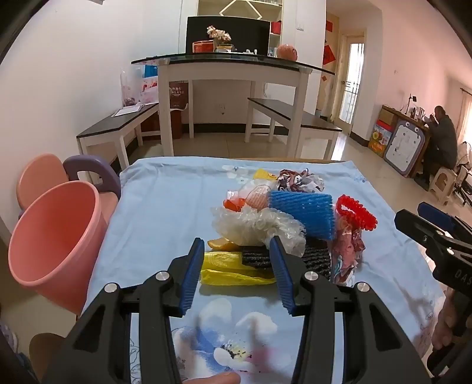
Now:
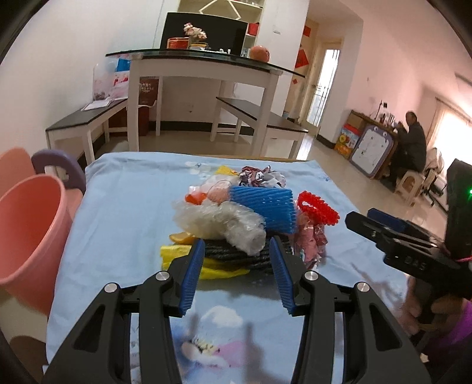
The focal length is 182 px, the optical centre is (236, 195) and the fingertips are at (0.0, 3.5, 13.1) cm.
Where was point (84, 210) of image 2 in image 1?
[119, 215]
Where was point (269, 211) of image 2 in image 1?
[308, 216]
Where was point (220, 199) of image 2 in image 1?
[259, 205]
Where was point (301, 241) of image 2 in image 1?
[339, 247]
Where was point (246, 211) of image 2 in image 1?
[287, 218]
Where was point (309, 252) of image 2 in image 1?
[347, 258]
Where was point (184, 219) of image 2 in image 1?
[223, 226]
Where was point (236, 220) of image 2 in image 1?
[276, 228]
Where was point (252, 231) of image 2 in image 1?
[293, 239]
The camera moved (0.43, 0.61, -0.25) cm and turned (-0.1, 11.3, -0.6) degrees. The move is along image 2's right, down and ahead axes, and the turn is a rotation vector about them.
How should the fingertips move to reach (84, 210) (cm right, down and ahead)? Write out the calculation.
Match in image 1: (119, 215)
Lens distortion: too large to triangulate
Estimated depth: about 19.4 cm
Right of the camera: about -22.1 cm
Down from the camera: about 2.3 cm
Offset = (right, down, depth) - fingertips = (-22.1, 2.3, 19.4) - (0.0, 3.5, 13.1) = (-22.1, -1.2, 6.3) cm
If I closed now, would that point be between the fingertips? no
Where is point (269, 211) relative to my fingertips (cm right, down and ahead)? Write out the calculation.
Match in image 1: (308, 216)
Lens distortion: small
Corrected for the turn = (308, 216) rotated by (0.1, -11.3, 0.6) degrees = (269, 215)
Shift in y = 215 - 211 = 4 px, too small to triangulate
Estimated depth: about 20.0 cm
Right of the camera = (x - centre x) * depth / focal length = (269 - 236) * 20.0 / 182 = 3.6 cm
Down from the camera = (y - centre y) * depth / focal length = (211 - 195) * 20.0 / 182 = 1.8 cm
Offset = (right, down, depth) - fingertips = (3.6, 1.8, 20.0) - (0.0, 3.5, 13.1) = (3.6, -1.7, 6.9) cm
If I closed now, would that point be between the fingertips? no
